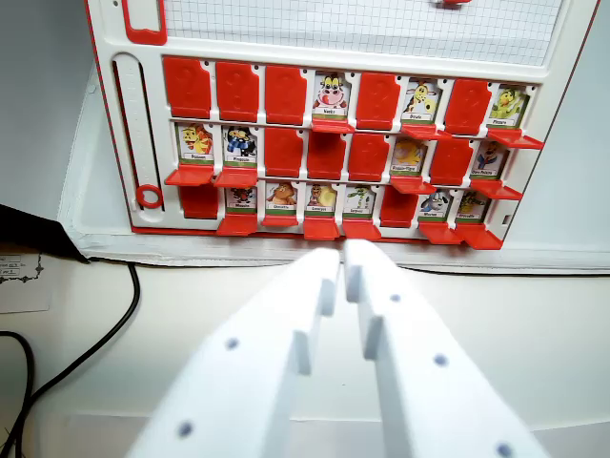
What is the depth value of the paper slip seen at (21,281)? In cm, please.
26.4
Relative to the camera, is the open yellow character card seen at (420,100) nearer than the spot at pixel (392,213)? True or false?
True.
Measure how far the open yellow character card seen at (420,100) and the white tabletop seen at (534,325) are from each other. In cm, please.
22.3
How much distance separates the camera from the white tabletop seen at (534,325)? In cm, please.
29.2
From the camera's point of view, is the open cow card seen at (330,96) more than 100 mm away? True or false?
True.
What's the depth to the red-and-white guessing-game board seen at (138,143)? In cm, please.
23.3
